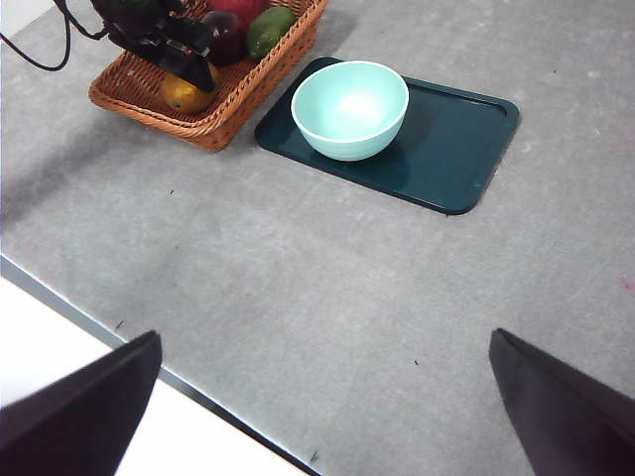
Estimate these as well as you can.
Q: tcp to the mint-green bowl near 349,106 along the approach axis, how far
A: approximately 42.3cm
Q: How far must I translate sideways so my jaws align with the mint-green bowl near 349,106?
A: right by 2.7cm
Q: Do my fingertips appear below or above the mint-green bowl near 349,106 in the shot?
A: below
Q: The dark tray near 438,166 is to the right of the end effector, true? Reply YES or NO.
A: YES
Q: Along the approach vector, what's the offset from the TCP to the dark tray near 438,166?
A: approximately 35.8cm
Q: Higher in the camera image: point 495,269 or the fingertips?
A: point 495,269
